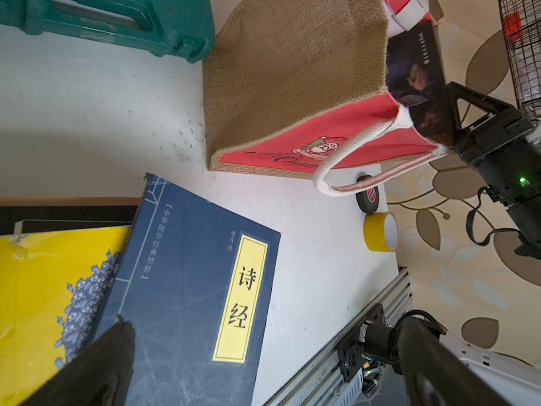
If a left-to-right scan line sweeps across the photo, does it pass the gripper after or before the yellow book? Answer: after
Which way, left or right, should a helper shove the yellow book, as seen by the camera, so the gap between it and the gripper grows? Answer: left
